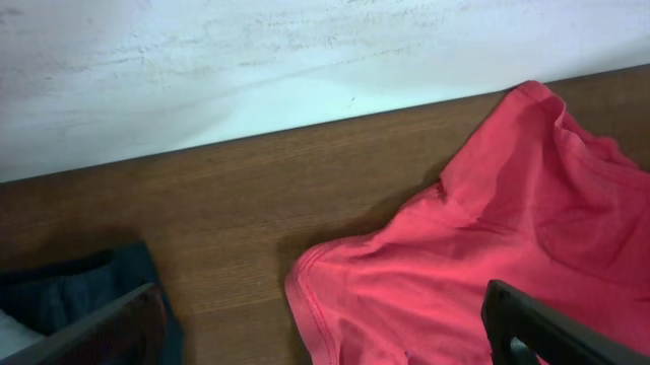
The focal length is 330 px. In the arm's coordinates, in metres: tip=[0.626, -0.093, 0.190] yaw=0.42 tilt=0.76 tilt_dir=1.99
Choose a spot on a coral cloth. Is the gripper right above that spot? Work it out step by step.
Coral cloth: pixel (531, 217)
Spot straight below the gripper: (322, 290)
Gap right in the picture ≈ 0.183 m
Gap up in the picture ≈ 0.062 m
Picture right, in the arm's axes = (cos(yaw), sin(yaw)) = (cos(0.42), sin(0.42)) = (0.913, 0.408)
Picture up, in the arm's axes = (-sin(yaw), cos(yaw)) = (-0.408, 0.913)
Move = gap right × picture right + gap up × picture up = 0.183 × (0.913, 0.408) + 0.062 × (-0.408, 0.913) = (0.142, 0.131) m
Target = tip + move = (0.626, -0.093) + (0.142, 0.131) = (0.768, 0.038) m
Length of the move = √(0.142² + 0.131²) = 0.193 m
Lined up (within 0.02 m)? 0.193 ≥ 0.02, so no
